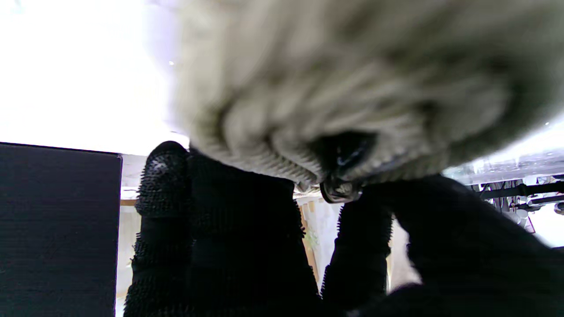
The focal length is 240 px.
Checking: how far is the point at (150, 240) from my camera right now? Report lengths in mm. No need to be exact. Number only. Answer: 94
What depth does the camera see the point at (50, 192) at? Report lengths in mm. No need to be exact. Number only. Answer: 122
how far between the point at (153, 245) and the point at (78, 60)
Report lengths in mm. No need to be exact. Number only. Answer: 67
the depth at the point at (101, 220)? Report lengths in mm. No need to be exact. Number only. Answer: 136
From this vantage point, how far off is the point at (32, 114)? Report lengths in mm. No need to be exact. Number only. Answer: 91
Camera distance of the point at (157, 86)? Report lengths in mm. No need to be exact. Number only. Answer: 74
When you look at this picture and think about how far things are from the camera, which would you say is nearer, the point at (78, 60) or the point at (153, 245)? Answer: point at (78, 60)
